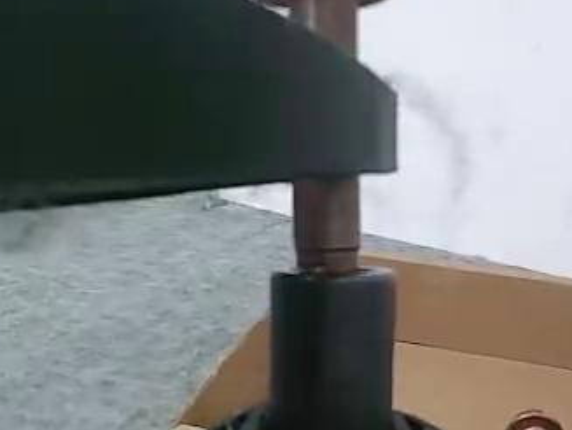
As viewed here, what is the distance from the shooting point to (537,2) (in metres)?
0.430

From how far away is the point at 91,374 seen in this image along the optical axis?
330mm

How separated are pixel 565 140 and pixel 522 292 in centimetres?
13.7

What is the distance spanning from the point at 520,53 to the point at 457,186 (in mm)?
89

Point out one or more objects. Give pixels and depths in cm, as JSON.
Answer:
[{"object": "black sleeve", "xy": [329, 380], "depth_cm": 10.9}]

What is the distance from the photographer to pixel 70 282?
1.361 feet

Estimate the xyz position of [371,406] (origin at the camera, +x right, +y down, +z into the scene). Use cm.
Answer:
(1.2, 2.7, 11.1)

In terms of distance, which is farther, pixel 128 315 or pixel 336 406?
pixel 128 315

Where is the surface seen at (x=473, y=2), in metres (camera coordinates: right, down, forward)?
(0.106, -0.120, 0.449)

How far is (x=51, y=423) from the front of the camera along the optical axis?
298 millimetres

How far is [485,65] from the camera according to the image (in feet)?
1.494

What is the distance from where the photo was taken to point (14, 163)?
0.214 ft

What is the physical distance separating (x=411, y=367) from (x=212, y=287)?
114mm

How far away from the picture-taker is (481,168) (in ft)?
1.558

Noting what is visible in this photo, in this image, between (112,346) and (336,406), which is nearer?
(336,406)

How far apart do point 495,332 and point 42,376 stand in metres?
0.196

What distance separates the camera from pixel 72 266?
43.5 centimetres

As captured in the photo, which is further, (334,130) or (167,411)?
(167,411)
